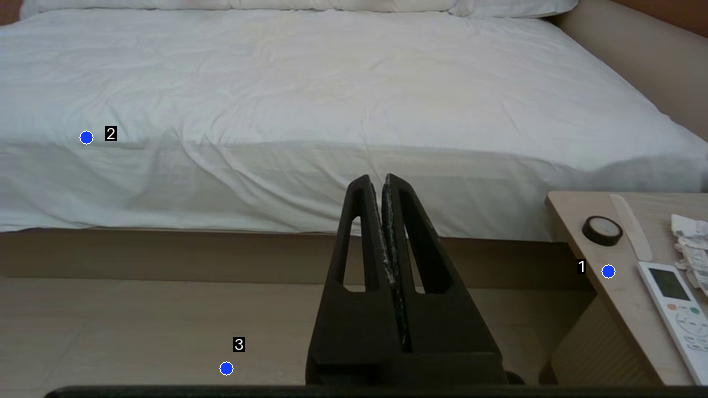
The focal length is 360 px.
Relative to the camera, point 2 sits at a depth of 725mm.
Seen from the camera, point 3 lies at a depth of 906mm.
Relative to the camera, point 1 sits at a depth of 549mm.
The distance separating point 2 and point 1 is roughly 987mm.
